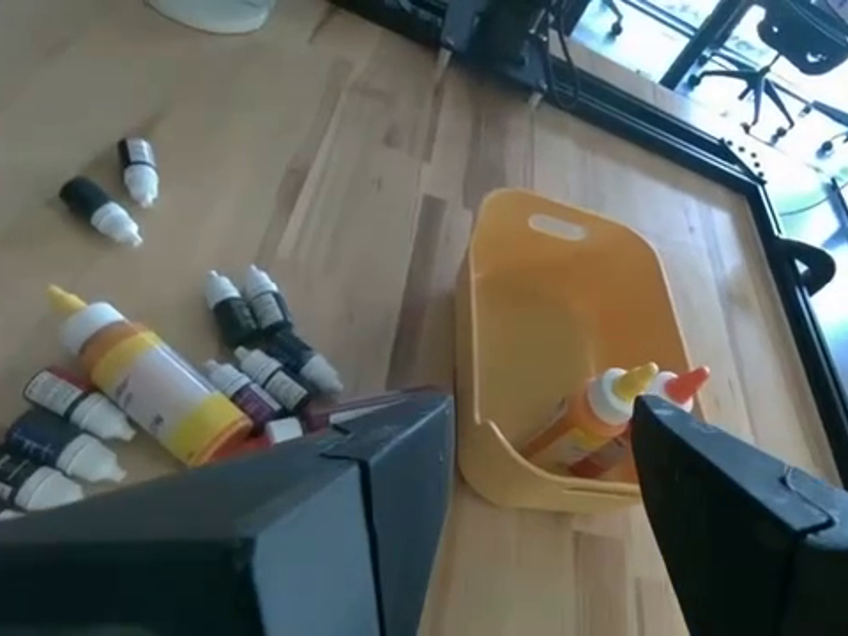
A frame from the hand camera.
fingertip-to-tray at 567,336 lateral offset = Right 1.7 inches.
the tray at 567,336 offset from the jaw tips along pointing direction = 12.4 inches.
